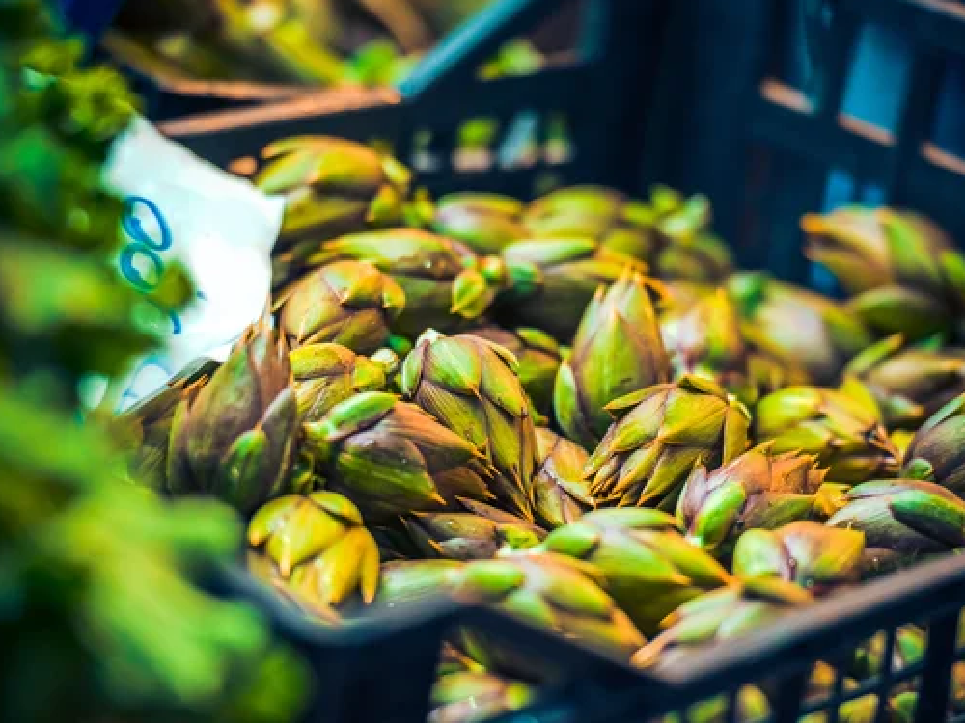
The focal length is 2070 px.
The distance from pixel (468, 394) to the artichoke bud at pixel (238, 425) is 0.15m.
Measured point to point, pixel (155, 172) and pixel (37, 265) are 0.49m apart.
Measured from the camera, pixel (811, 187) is 1.60m away.
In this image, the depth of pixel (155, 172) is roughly 1.31m.
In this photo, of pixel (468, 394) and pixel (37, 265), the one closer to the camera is pixel (37, 265).
